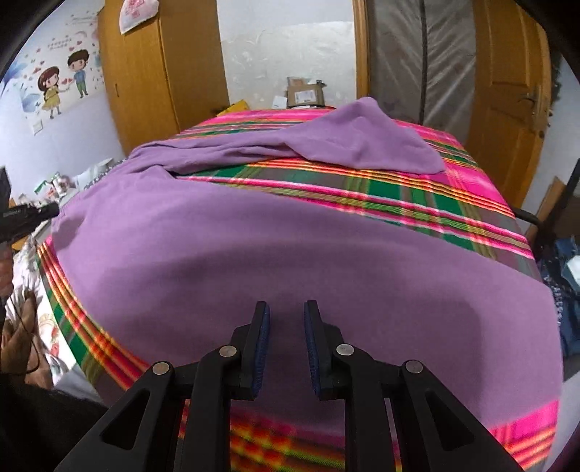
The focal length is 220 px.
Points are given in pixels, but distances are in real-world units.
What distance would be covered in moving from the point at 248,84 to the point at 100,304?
5.487ft

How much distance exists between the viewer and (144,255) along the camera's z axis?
0.166 meters

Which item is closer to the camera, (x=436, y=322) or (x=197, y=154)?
(x=436, y=322)

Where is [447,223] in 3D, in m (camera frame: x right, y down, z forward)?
(0.160, -0.027, 0.184)

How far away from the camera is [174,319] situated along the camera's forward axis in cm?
12.6

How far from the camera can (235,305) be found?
133 mm

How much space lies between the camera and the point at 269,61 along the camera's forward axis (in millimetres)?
1095

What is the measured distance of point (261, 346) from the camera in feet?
0.280

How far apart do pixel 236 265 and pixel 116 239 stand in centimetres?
15.8

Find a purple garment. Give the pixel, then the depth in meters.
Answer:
[290, 254], 0.156 meters

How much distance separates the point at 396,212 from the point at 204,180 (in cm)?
24.3

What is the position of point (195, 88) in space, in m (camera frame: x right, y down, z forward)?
(-0.594, -1.026, 1.056)

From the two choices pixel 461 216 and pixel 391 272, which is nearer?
pixel 391 272

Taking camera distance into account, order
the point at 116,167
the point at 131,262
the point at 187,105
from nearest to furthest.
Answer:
the point at 131,262, the point at 116,167, the point at 187,105

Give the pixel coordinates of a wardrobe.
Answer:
(152, 73)

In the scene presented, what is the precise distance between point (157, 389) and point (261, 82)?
1688 millimetres

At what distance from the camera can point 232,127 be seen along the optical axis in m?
0.493

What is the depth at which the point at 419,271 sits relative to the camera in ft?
0.456

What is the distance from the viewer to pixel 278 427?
0.085m
